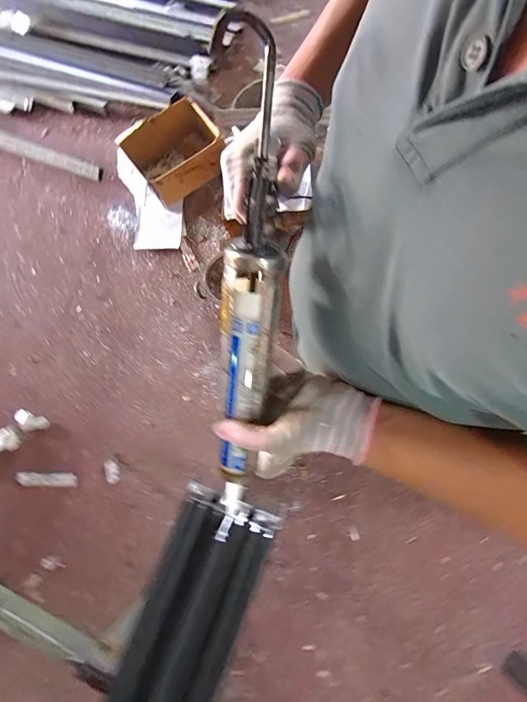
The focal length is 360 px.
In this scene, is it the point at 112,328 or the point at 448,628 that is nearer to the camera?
the point at 448,628

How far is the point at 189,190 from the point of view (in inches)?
62.25

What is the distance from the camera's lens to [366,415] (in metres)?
0.339

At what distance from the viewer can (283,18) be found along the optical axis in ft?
6.527

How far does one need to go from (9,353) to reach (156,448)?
77.5cm

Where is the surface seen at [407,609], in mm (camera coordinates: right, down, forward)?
(507, 910, 1267)

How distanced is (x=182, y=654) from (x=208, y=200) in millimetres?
1619

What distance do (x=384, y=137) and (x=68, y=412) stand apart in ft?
5.318

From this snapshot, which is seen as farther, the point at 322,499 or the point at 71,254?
the point at 71,254

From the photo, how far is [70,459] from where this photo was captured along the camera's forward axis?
145.7cm

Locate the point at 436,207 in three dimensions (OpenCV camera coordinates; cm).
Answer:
(9.0, -7.4, 18.7)

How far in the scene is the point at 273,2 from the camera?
1.998 metres

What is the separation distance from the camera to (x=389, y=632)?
49.96 inches

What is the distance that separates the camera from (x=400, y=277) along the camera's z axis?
0.227m

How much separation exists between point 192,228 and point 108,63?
1038 millimetres

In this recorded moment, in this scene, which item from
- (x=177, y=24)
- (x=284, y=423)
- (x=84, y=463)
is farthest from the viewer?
(x=177, y=24)

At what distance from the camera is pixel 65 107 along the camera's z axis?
1.823 metres

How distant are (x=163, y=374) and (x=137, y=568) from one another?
0.722m

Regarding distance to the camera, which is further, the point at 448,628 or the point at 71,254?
the point at 71,254

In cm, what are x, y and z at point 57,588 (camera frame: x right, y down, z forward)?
(-74.6, 86.1, 130.5)

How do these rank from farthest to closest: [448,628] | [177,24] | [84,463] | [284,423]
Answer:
[177,24]
[84,463]
[448,628]
[284,423]

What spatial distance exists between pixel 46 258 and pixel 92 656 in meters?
1.609

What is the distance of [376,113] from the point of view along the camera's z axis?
0.206 meters
